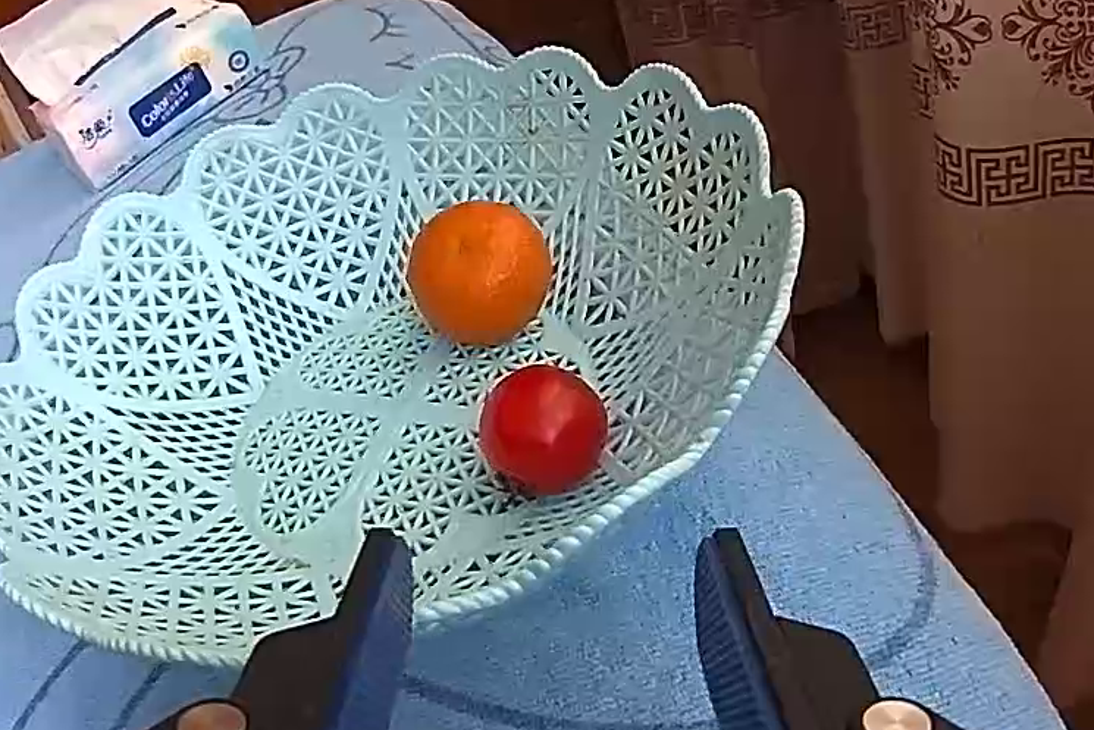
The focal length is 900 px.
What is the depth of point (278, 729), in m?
0.079
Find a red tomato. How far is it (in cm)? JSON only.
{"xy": [542, 417], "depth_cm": 19.9}
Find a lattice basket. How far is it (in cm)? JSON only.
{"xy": [225, 391], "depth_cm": 26.0}
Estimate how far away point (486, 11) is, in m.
1.298
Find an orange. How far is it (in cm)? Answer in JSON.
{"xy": [477, 265], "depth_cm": 23.6}
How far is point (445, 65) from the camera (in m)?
0.284
